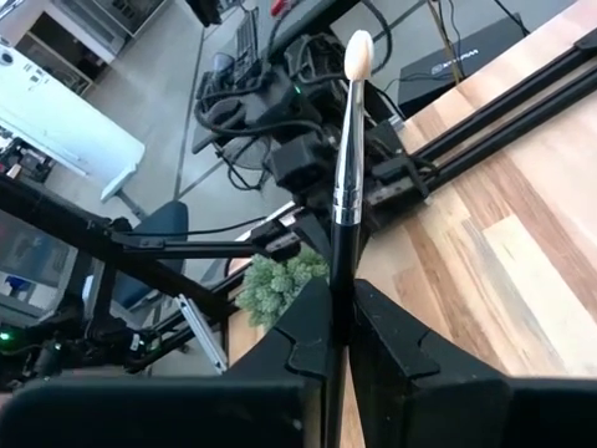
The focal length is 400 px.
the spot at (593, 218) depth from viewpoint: 435 mm
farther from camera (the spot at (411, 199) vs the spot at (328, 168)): the spot at (411, 199)
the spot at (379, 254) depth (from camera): 601 mm
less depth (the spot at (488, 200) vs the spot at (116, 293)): the spot at (488, 200)
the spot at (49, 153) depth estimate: 3709 mm
